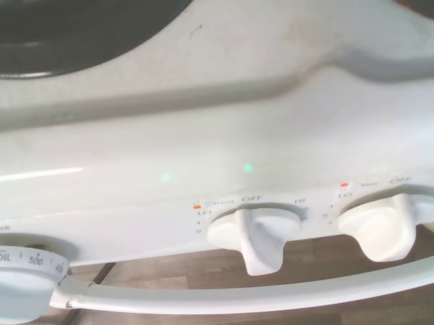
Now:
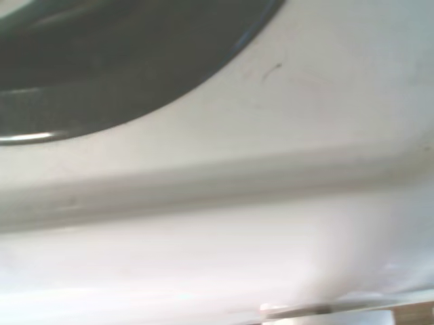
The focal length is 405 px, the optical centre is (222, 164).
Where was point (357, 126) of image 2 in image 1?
[251, 66]
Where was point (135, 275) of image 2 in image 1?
[104, 156]
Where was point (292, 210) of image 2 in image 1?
[205, 114]
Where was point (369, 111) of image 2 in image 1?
[259, 56]
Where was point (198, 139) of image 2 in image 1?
[148, 74]
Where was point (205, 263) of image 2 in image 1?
[149, 148]
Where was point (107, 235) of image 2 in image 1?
[86, 130]
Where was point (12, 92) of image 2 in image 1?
[28, 44]
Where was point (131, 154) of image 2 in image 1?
[104, 84]
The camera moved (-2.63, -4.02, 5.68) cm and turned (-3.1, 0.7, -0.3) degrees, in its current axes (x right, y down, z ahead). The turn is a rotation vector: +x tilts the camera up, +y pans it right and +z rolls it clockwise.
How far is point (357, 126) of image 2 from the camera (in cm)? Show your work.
In image 1: (251, 66)
Lens distortion: small
Corrected for the turn = (251, 66) rotated by (3.1, -0.7, 0.3) degrees = (247, 43)
Disparity in x = 247 − 357 = -110 px
Pixels from centre = 247 − 222 = 25 px
Depth = (focal length × move right − pixels from centre × move ahead) / disparity = (405 × (-2.63) − 25 × 5.68) / (-110) = (-1065.15 − 142) / (-110) = -1207.15 / (-110) = 11.0 cm
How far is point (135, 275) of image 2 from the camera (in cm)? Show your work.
In image 1: (104, 156)
Lens distortion: small
Corrected for the turn = (104, 156) rotated by (3.1, -0.7, 0.3) degrees = (98, 133)
Disparity in y = 133 − 275 = -142 px
Pixels from centre = 133 − 164 = -31 px
Depth = (focal length × move down − pixels from centre × move ahead) / disparity = (405 × (-4.02) − (-31) × 5.68) / (-142) = (-1628.1 − (-176.08)) / (-142) = -1452.02 / (-142) = 10.2 cm
